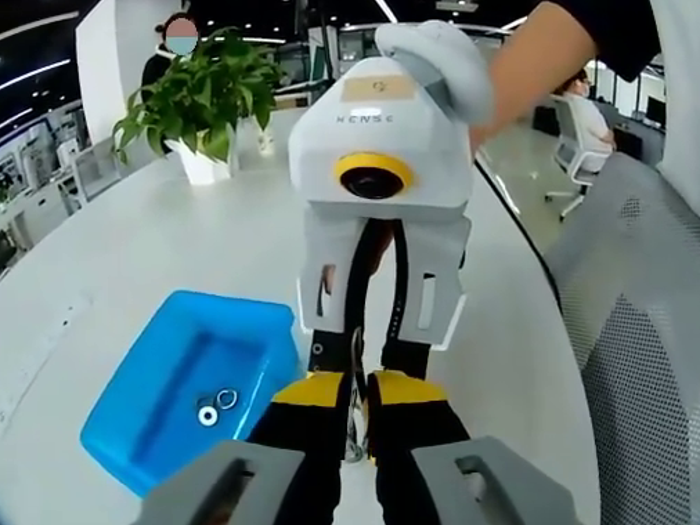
how far away is pixel <500, 91> from the camera in this shot
A rough figure will do. Tell me briefly. Answer: I'd say 162 millimeters.
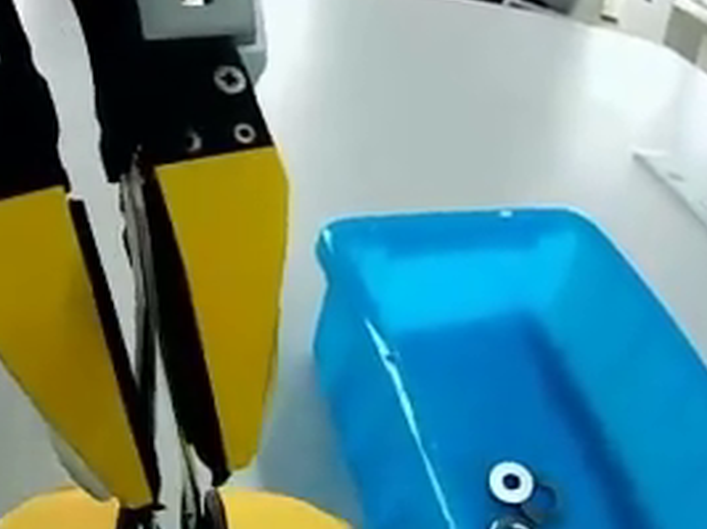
how far away is pixel <305, 403> from the camera in this shot
A rough figure will do. Tell me briefly. Answer: I'd say 185 millimeters.
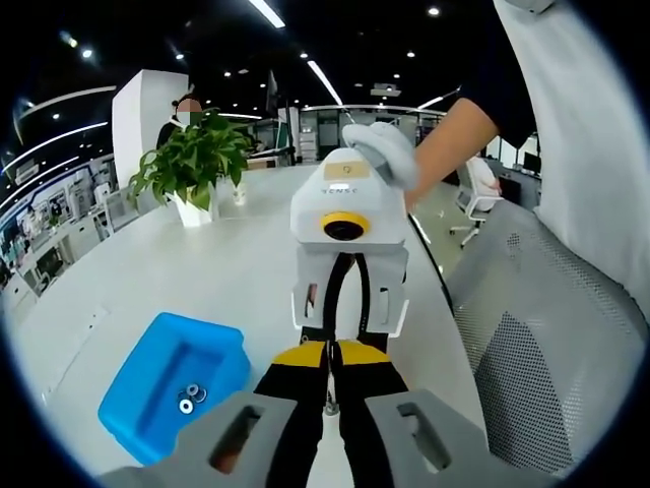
how far away is pixel <181, 294> from the camera in this shot
A rough figure will do. Tell me briefly. Answer: I'd say 293 millimeters.
